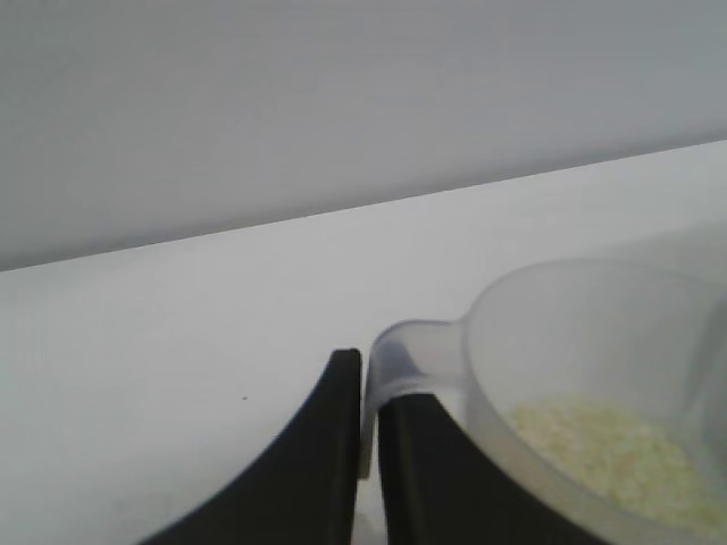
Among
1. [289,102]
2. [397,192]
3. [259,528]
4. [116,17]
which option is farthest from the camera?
[397,192]

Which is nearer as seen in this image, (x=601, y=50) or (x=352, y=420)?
(x=352, y=420)

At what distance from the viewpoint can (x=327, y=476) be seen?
75mm

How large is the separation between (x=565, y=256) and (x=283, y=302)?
135mm

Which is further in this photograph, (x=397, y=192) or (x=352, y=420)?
(x=397, y=192)

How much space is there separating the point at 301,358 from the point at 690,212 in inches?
9.13

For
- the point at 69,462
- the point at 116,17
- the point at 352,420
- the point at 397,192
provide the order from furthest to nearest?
1. the point at 397,192
2. the point at 116,17
3. the point at 69,462
4. the point at 352,420

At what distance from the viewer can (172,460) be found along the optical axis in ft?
0.577

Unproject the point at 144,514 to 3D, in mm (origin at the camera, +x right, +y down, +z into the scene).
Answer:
(-61, 70, 161)

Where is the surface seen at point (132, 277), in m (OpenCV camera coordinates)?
(-0.103, 0.009, 0.255)

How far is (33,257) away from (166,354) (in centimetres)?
9.9

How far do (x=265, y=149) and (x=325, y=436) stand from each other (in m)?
0.210

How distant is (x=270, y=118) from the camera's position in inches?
10.56

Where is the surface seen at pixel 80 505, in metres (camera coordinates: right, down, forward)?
(-0.080, 0.068, 0.163)

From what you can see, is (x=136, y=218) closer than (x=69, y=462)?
No

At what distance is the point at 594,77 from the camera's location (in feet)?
1.062

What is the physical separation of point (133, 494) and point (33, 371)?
0.070 m

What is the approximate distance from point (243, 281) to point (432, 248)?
0.091 metres

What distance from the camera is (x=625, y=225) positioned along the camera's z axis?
1.002 ft

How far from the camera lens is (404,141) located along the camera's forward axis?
0.303 metres

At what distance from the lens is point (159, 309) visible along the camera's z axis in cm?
23.8

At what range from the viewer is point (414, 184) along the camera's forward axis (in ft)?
1.058

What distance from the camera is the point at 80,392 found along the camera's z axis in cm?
19.8
